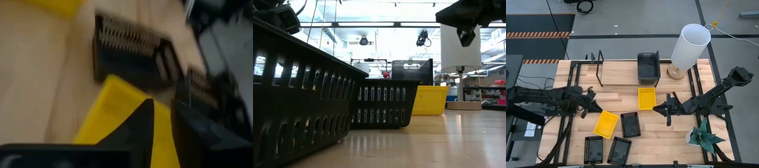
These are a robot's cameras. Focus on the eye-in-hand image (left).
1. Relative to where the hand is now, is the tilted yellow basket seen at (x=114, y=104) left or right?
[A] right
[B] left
B
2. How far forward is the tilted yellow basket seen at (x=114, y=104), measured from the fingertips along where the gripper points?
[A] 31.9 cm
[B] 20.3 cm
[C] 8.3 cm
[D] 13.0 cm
D
